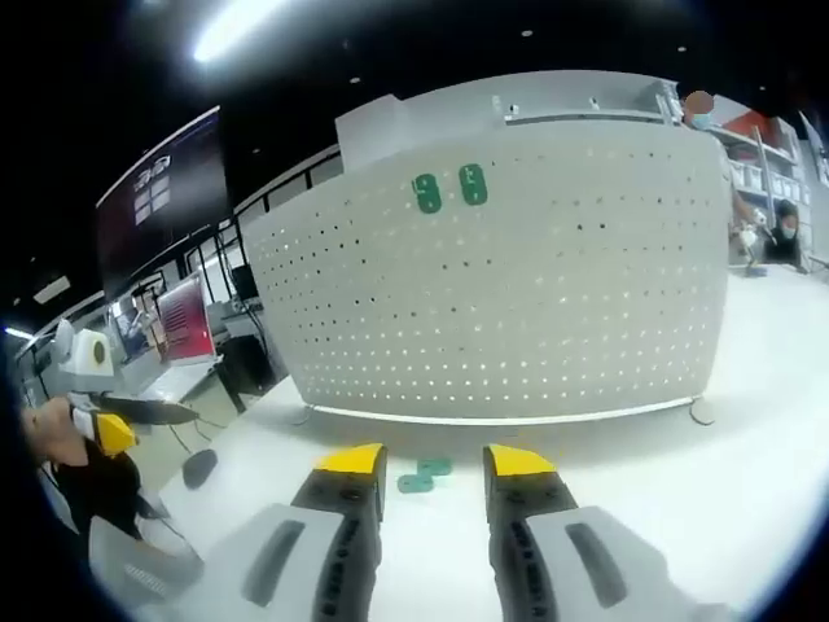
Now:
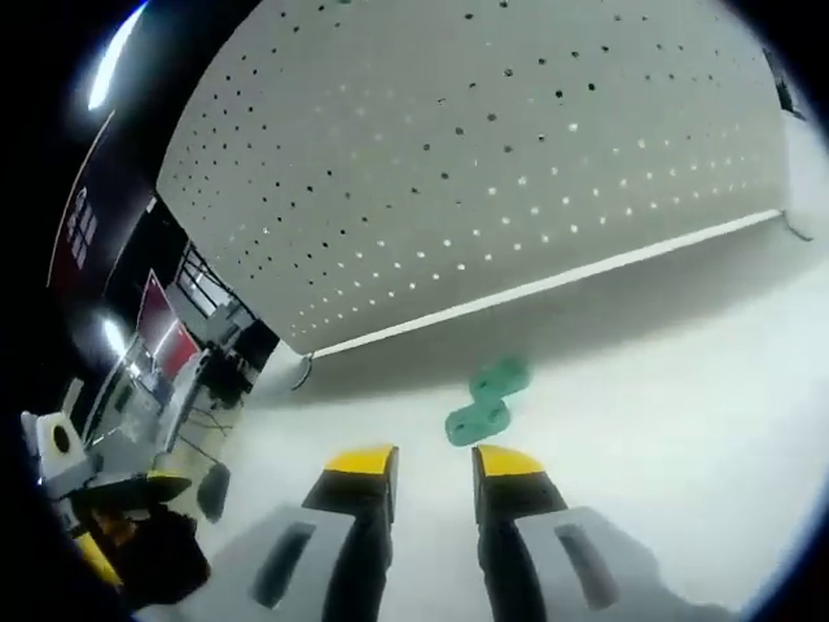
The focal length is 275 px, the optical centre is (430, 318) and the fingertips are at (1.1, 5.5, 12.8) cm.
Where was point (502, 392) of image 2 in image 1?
[433, 473]
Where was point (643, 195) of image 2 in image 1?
[597, 367]
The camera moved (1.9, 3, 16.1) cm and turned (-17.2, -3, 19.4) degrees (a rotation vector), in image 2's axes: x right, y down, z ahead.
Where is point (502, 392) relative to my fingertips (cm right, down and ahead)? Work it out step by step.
Match in image 1: (433, 473)
Lens distortion: too large to triangulate
Depth ≈ 18.3 cm
Right of the camera ≈ 5.0 cm
Down from the camera ≈ 5.2 cm
From the fingertips = (right, down, depth) - fingertips = (5.0, 5.2, 18.3) - (1.1, 5.5, 12.8) = (3.9, -0.3, 5.5) cm
Between the fingers? no
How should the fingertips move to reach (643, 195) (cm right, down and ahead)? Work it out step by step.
Match in image 1: (597, 367)
Lens distortion: too large to triangulate
Depth ≈ 15.1 cm
Right of the camera ≈ 16.7 cm
Down from the camera ≈ -9.7 cm
From the fingertips = (right, down, depth) - fingertips = (16.7, -9.7, 15.1) - (1.1, 5.5, 12.8) = (15.6, -15.2, 2.3) cm
Between the fingers? no
